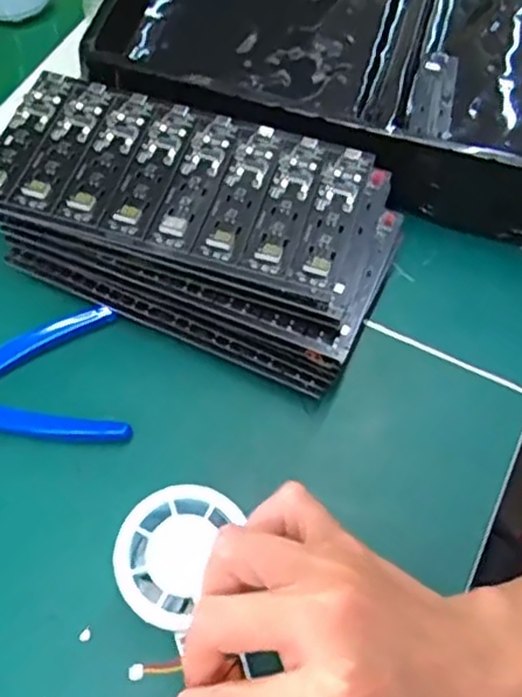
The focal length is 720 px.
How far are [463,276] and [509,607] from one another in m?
0.21

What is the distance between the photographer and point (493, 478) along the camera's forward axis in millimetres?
382

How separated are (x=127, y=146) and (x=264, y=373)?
0.475 ft

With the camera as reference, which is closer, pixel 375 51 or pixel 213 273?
pixel 213 273

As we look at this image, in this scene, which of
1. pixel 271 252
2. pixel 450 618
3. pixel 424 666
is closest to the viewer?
pixel 424 666

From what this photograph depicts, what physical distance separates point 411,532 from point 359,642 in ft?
0.46

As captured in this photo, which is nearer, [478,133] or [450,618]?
[450,618]

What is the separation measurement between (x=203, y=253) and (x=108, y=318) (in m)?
0.07

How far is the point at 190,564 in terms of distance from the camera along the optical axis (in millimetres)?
296

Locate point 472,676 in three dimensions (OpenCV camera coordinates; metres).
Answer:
(0.075, 0.117, 0.256)

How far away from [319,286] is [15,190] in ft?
0.54

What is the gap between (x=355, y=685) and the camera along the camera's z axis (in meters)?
0.23

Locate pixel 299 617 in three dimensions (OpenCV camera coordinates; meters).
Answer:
(0.013, 0.091, 0.242)

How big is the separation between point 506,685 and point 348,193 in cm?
24.3

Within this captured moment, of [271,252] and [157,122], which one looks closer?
[271,252]

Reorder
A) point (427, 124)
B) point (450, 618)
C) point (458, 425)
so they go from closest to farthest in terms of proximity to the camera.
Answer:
point (450, 618)
point (458, 425)
point (427, 124)

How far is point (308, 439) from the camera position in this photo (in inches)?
15.27

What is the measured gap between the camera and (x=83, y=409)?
383mm

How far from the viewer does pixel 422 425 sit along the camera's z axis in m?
0.40

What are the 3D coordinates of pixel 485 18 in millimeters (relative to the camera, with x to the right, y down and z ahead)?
(152, -224, 492)

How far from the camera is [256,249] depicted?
1.203ft

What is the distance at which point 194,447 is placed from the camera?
1.253 feet

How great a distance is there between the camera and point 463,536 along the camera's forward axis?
36.7 centimetres
